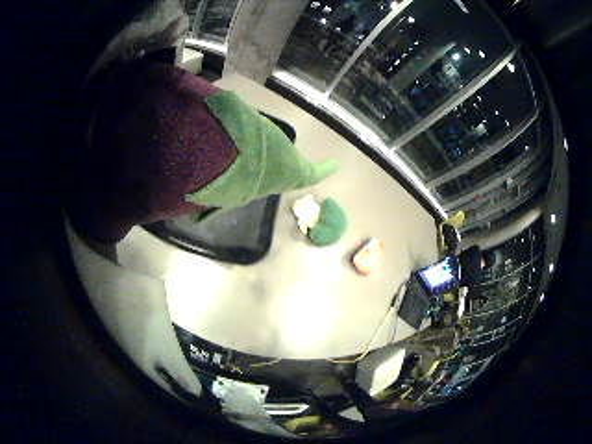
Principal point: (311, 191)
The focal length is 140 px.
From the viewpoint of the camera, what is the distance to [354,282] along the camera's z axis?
41.6 cm

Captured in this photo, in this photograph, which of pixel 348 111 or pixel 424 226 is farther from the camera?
pixel 348 111

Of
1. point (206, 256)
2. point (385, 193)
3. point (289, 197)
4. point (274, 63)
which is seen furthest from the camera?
point (274, 63)

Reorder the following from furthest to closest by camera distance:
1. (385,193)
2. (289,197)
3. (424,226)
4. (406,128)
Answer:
(406,128), (424,226), (385,193), (289,197)

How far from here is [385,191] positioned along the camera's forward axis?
0.727 meters

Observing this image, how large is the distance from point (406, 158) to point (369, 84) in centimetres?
139.3

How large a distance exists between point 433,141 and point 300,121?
2.827m

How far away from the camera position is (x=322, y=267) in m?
0.391

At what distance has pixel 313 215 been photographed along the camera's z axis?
0.405m

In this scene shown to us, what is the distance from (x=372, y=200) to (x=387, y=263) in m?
0.302

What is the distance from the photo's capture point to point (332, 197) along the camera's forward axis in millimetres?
521

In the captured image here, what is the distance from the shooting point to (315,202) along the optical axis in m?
0.474

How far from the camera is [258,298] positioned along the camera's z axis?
0.891 ft

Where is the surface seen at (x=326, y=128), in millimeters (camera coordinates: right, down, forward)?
(61, -295, 674)

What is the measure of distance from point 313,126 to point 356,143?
6.038 feet

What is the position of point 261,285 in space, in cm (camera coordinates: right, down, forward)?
(-13.5, 25.3, 29.2)

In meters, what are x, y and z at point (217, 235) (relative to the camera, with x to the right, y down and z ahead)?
(-0.241, 0.123, 0.288)

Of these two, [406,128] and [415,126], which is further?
[406,128]

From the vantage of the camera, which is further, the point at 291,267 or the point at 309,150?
the point at 309,150

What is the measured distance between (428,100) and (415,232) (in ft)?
6.316

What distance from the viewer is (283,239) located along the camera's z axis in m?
0.373

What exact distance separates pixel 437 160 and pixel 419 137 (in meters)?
0.681

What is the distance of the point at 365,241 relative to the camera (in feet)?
1.690
